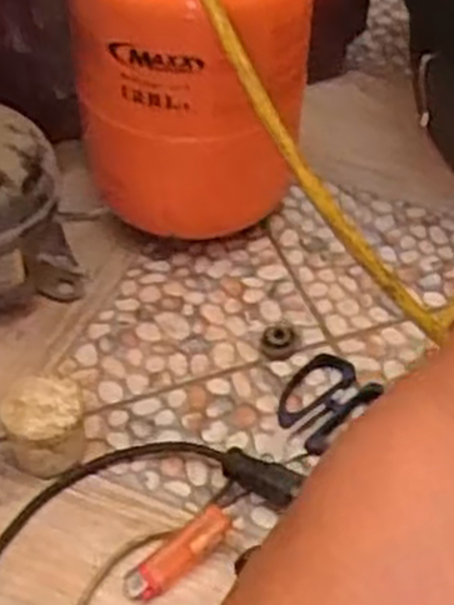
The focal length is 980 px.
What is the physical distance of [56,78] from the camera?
888 millimetres

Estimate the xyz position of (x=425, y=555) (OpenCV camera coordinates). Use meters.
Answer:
(0.062, 0.079, 0.307)

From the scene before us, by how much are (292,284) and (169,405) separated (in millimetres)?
160

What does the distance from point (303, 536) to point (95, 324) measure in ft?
1.656

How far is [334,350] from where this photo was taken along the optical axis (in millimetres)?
792

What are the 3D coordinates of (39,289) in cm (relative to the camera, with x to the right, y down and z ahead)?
(-15.3, -1.1, 80.9)

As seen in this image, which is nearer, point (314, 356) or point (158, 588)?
point (158, 588)

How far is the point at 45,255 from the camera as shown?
0.766 metres

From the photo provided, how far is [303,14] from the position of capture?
72.7 centimetres

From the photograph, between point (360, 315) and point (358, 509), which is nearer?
point (358, 509)

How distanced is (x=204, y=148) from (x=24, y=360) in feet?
0.716

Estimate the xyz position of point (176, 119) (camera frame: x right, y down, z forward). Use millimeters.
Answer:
(-37, -136, 730)

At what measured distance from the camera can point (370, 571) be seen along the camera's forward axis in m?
0.309

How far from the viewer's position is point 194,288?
32.79 inches

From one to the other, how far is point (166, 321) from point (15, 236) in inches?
5.80

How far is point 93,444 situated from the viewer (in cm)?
72.6

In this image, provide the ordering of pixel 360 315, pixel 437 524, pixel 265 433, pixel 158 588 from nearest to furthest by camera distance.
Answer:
pixel 437 524 → pixel 158 588 → pixel 265 433 → pixel 360 315

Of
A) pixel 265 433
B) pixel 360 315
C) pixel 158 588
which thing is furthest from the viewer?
pixel 360 315

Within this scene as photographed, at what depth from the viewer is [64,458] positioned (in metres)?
0.709

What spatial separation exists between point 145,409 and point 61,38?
0.346 metres

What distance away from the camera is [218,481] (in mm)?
699

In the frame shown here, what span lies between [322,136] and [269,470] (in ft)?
1.246

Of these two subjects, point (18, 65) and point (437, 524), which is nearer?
point (437, 524)
